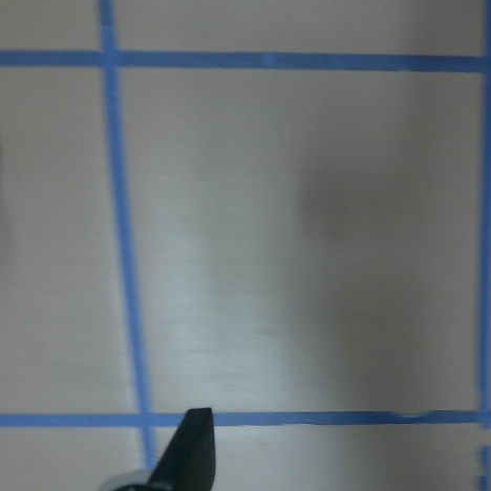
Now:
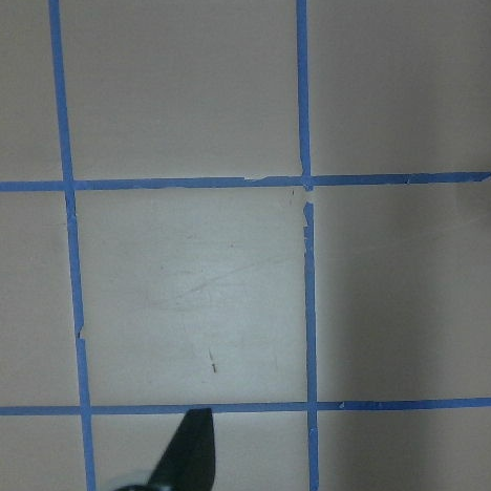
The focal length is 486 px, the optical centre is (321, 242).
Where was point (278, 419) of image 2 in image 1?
out of view
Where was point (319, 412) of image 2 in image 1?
out of view
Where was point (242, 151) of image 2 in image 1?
[380, 373]
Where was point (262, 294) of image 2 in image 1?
out of view
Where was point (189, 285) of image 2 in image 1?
out of view
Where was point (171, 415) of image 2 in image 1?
out of view
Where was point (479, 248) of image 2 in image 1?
out of view
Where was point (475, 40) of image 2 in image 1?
out of view
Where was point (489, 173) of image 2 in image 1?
out of view
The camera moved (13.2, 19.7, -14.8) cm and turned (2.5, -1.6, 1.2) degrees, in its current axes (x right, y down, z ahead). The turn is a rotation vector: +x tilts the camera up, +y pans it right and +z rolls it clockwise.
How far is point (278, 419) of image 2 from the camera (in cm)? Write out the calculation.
In image 1: out of view, so can't triangulate
Depth ≈ 51.9 cm
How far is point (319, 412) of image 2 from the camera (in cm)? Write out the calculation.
In image 1: out of view, so can't triangulate
Depth ≈ 51.8 cm
